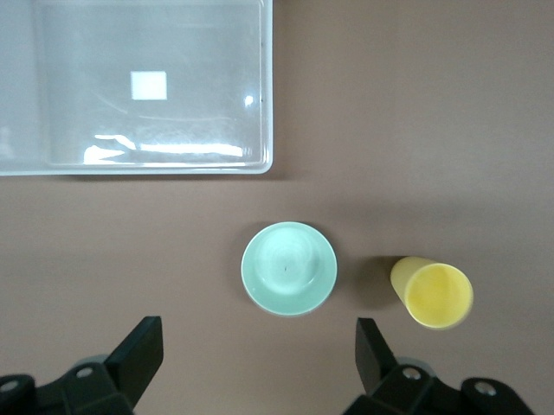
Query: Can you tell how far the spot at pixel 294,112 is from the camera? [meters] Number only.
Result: 0.442
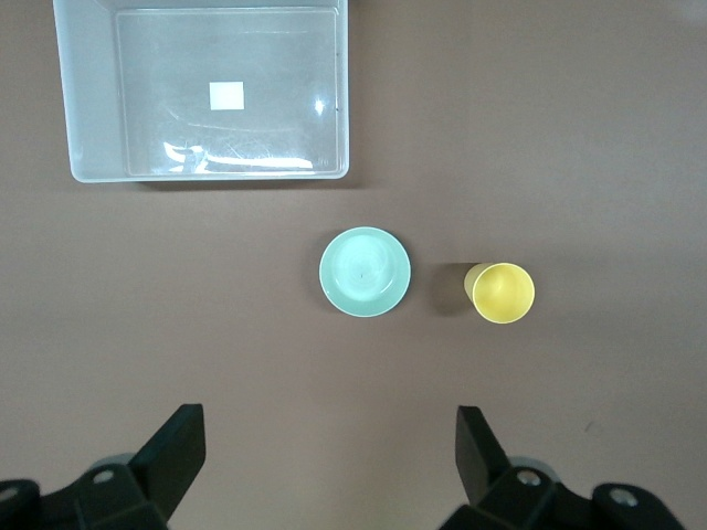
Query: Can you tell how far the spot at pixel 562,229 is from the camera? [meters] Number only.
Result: 0.598
